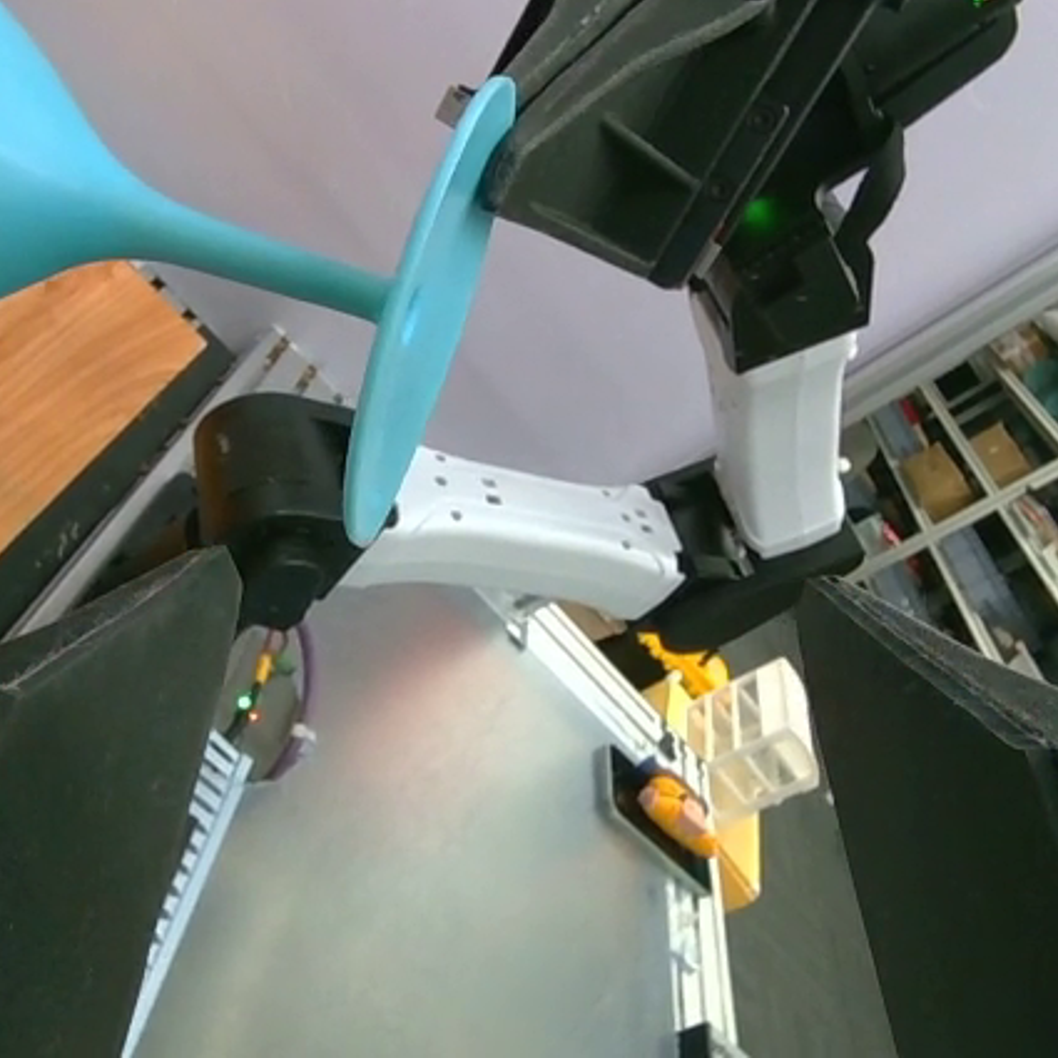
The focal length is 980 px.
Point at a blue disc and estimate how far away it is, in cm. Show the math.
Location: (424, 309)
Edge pixels: (350, 536), (502, 78)
Apparent span = √((502 − 350)² + (536 − 78)²) = 483 px
Actual span ≈ 7.5 cm
Depth = focal length × actual span ÷ apparent span = 980 × 7.5 ÷ 483 = 15.2 cm
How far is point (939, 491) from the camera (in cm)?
519.7
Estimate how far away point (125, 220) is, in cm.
14.7
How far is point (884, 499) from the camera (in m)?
5.511
